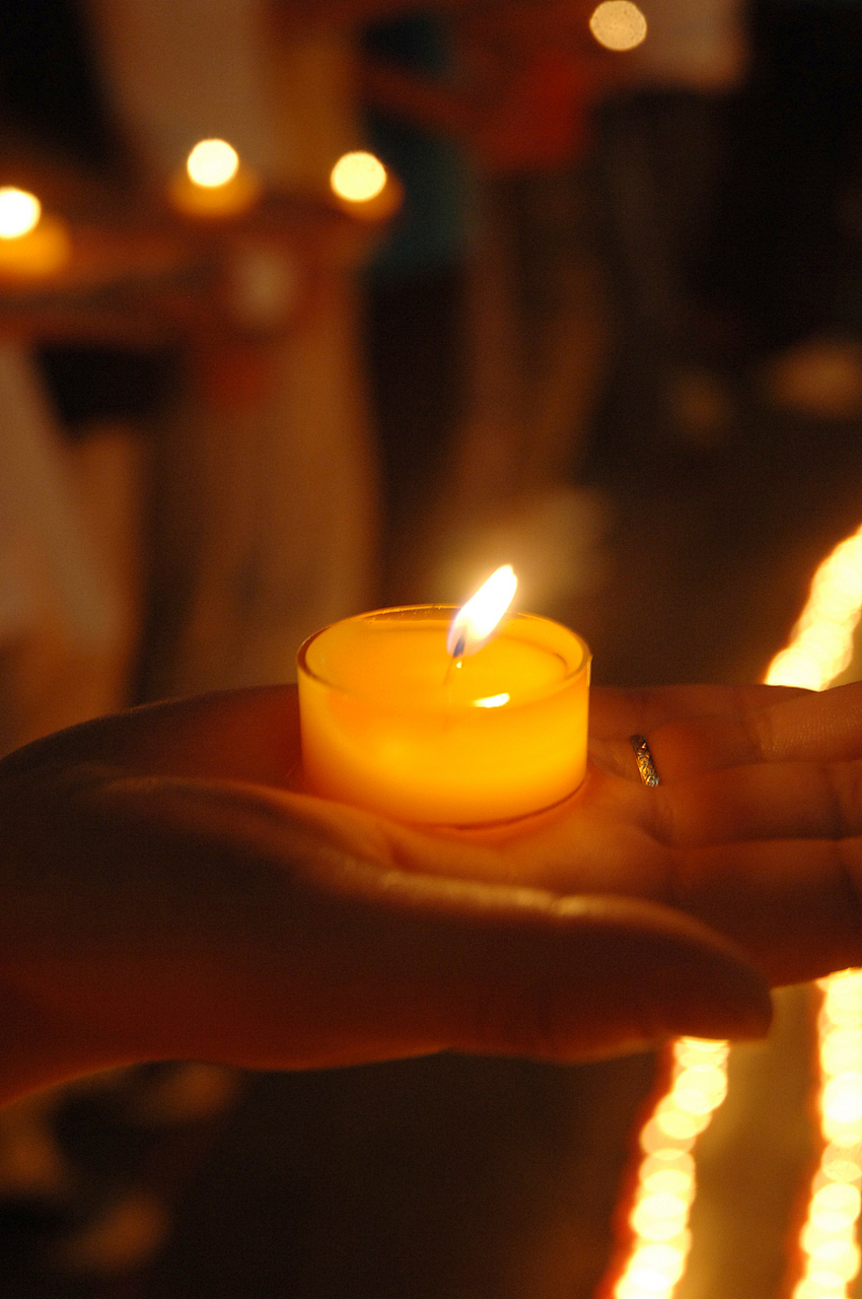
Q: Say the depth of the lit candle @ column 444, row 713. [mm] Roughly is fine. Leave out the unit.
A: 214
Q: How much distance separates the camera from the candle flame @ column 482, row 613, in mm? Roughly is fine. Leave out the unit.
A: 228
Q: Tell me how far it is between the glass rim @ column 444, row 617 and the lit candle @ column 444, row 713. [mm] Roughly is fine. Leave out the unit.
A: 42
Q: the depth at the glass rim @ column 444, row 617, in mm? Roughly is fine. Leave out the unit.
A: 254
Q: How far from the camera would you say the surface at column 506, row 946 is, in mm? Roughly is fine. Leave out the unit.
A: 180
Q: From the viewpoint of this shot, is the surface at column 180, row 820 under 150 mm away? Write 1 for yes and 0 for no.
A: 0
Q: Check whether the surface at column 96, row 927 lies at a greater depth than the surface at column 9, row 222. Write 1 for yes and 0 for no.
A: 0
